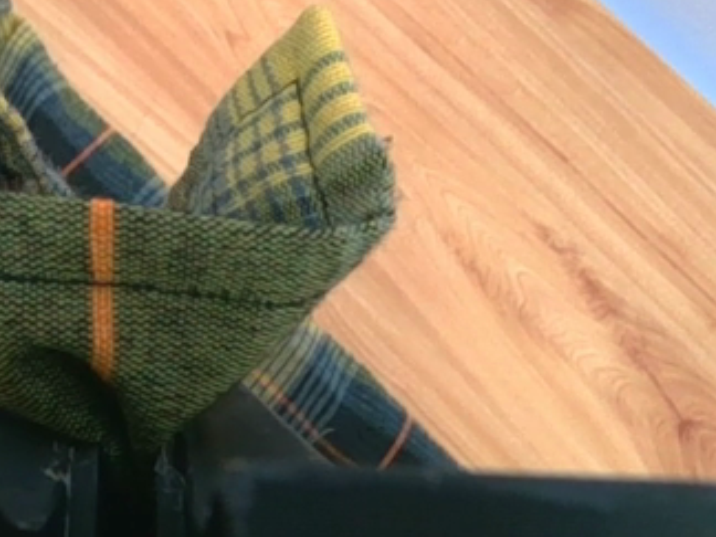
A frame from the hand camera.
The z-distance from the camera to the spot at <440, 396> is 34 centimeters.
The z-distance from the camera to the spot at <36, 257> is 8 centimeters.
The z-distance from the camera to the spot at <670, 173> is 44 centimeters.
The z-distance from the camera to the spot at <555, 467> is 35 centimeters.
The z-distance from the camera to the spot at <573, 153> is 42 centimeters.
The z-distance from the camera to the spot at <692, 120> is 46 centimeters.
